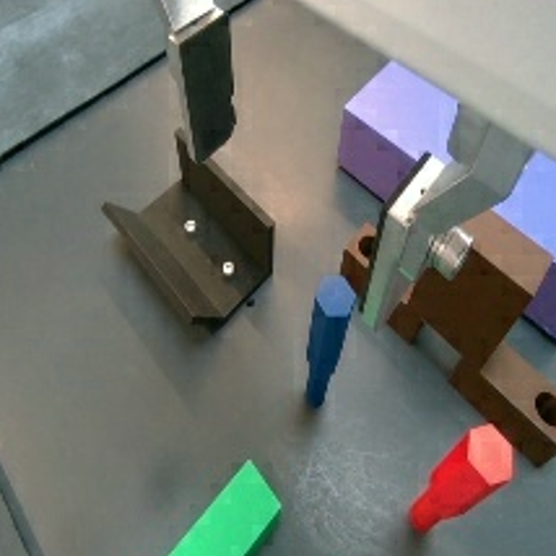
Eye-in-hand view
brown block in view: Y
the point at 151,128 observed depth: 439mm
